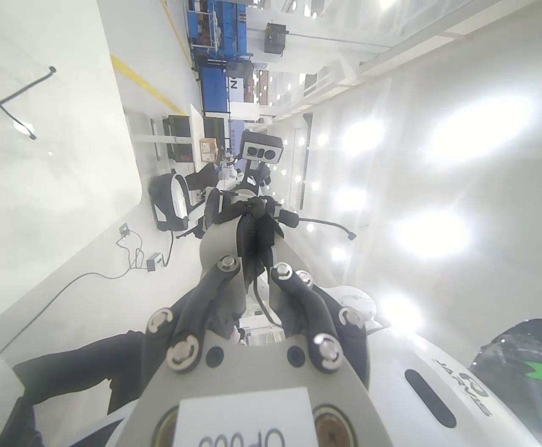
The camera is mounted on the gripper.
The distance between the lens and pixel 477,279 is 3.12m.
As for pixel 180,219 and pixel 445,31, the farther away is pixel 445,31.
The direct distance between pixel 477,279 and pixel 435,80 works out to 3.64m.
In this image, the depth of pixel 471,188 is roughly 3.14m.
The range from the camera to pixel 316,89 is 5.32m.
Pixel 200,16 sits 4.32m from the camera.
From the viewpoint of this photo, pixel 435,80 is 3.53m away.
